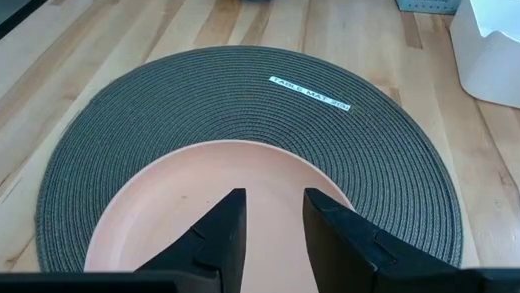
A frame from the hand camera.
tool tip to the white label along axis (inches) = 11
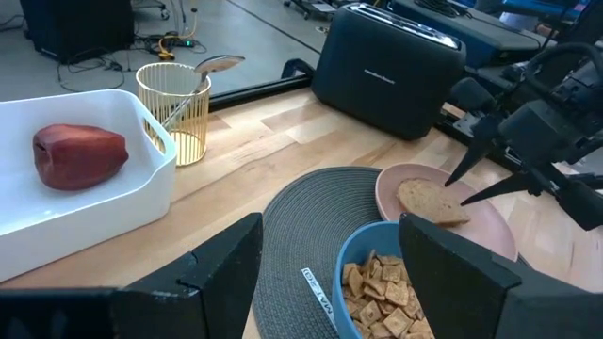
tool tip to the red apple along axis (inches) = 7
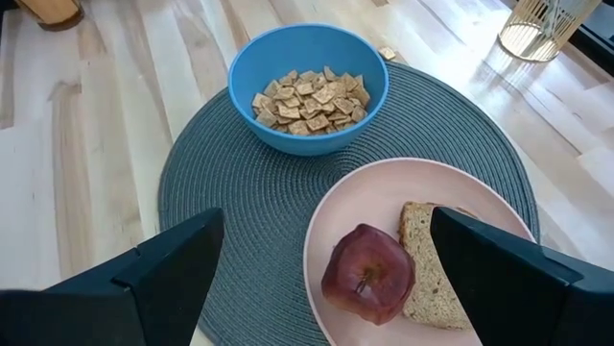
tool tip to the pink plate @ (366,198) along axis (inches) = 7
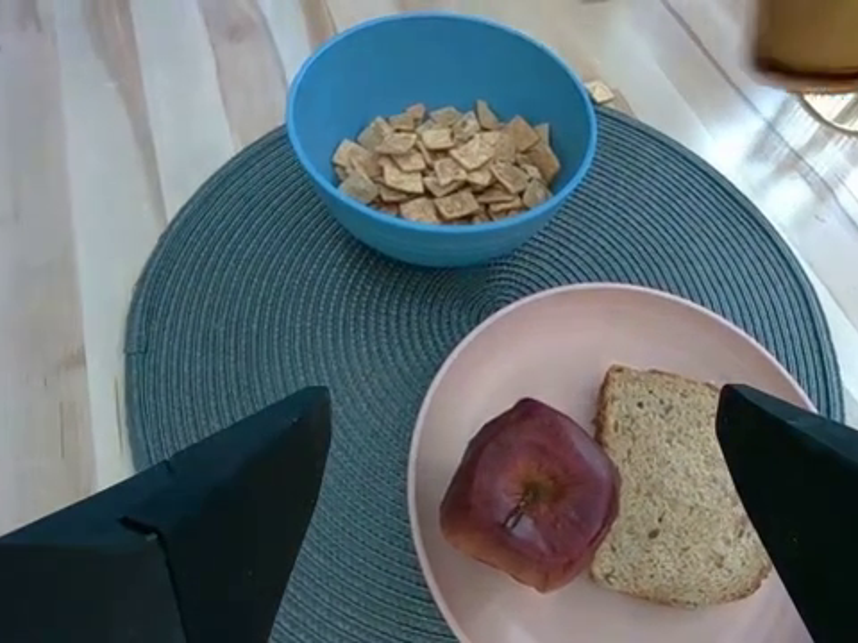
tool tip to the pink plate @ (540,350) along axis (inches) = 7
